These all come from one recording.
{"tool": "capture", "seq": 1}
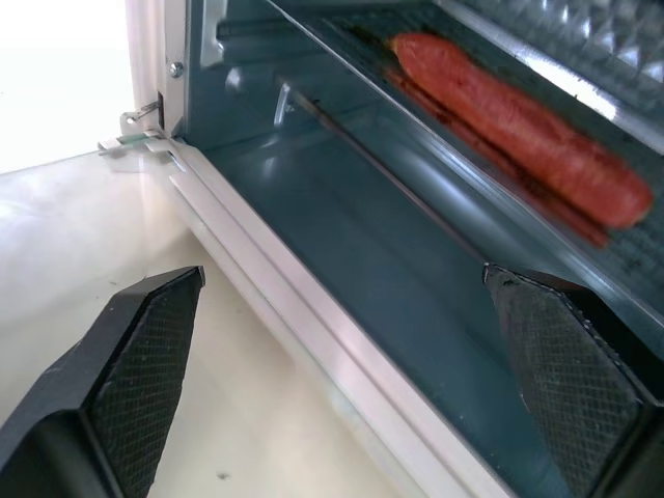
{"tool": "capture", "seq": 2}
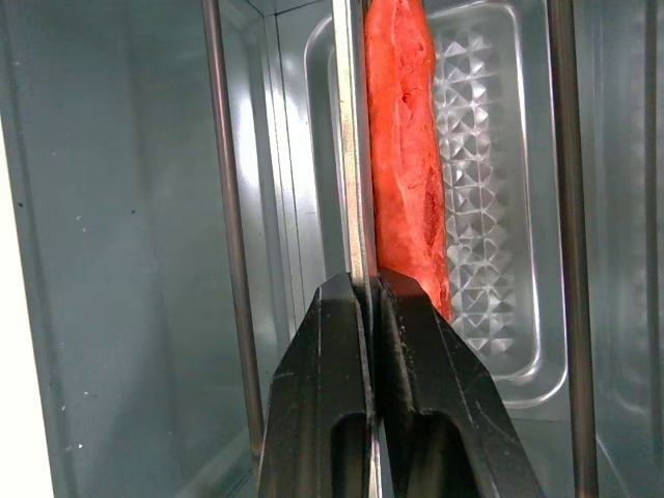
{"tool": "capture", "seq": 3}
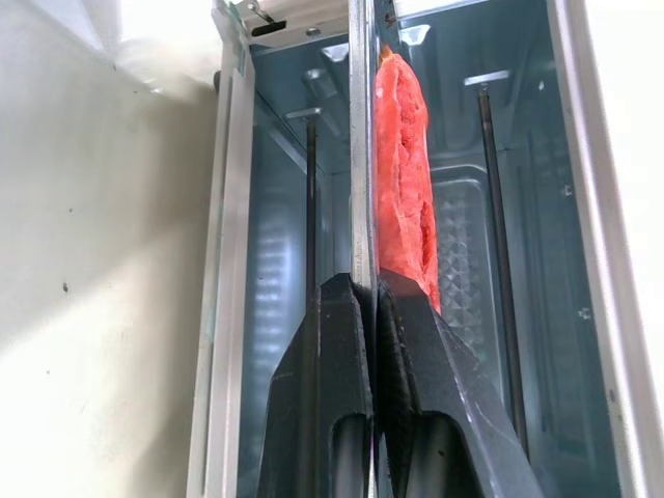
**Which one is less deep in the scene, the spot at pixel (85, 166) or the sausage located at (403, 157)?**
The sausage located at (403, 157)

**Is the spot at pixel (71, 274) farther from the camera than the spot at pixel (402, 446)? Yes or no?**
Yes

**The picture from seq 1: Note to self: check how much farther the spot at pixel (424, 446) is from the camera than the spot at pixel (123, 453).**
8.9 centimetres

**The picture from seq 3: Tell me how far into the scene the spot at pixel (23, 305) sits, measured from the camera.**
16.6 centimetres

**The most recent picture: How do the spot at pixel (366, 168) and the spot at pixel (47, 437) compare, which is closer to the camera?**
The spot at pixel (366, 168)

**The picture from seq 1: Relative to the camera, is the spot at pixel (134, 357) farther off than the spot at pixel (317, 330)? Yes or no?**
No

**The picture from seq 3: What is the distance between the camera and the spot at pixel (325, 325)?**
6.8 centimetres

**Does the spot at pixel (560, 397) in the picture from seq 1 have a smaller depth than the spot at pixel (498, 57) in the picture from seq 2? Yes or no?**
Yes

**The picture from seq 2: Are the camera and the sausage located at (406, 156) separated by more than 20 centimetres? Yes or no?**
No

